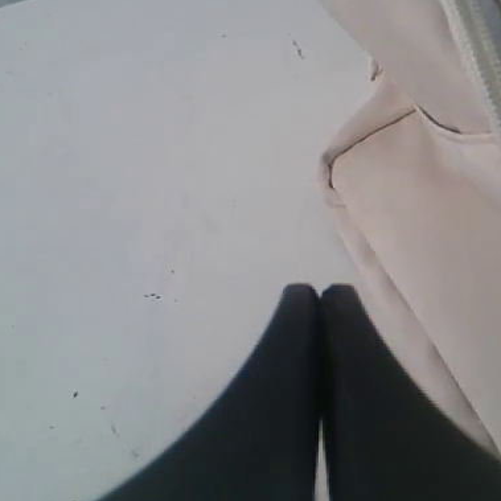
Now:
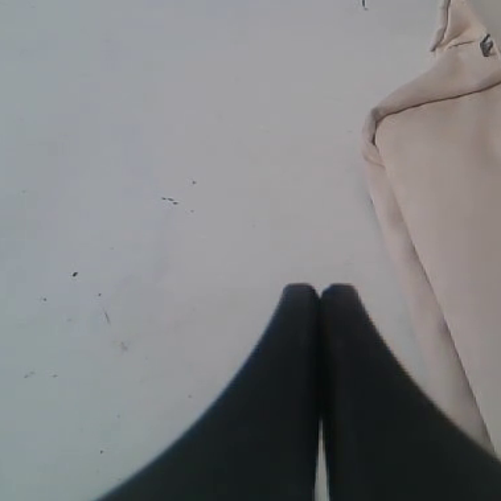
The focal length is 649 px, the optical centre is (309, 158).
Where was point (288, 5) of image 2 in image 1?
[230, 75]
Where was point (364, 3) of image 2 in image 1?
[300, 52]
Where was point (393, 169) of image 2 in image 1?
[354, 207]
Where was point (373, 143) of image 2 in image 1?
[331, 186]
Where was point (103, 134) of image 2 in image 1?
[77, 248]
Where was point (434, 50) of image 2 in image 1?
[374, 79]
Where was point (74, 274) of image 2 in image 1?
[75, 394]
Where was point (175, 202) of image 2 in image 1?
[156, 296]
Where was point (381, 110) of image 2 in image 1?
[330, 153]
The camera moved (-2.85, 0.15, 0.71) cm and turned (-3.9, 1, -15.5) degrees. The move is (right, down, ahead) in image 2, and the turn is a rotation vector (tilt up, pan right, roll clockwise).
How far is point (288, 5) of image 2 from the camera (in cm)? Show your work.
Same point in image 1: (230, 75)
Lens distortion: small
With the camera's turn undone = (230, 75) rotated by (3.9, -1, 15.5) degrees = (249, 10)
Shift in x = 249 − 288 = -39 px
Pixels from centre = 249 − 309 = -60 px
Depth = (focal length × move right − pixels from centre × move ahead) / shift = (649 × (-2.85) − (-60) × 0.71) / (-39) = (-1849.65 − (-42.6)) / (-39) = -1807.05 / (-39) = 46.3 cm
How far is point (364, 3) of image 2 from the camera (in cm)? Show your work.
Same point in image 1: (300, 52)
Lens distortion: small
With the camera's turn undone = (300, 52) rotated by (3.9, -1, 15.5) degrees = (324, 7)
Shift in x = 324 − 364 = -40 px
Pixels from centre = 324 − 309 = 15 px
Depth = (focal length × move right − pixels from centre × move ahead) / shift = (649 × (-2.85) − 15 × 0.71) / (-40) = (-1849.65 − 10.65) / (-40) = -1860.3 / (-40) = 46.5 cm
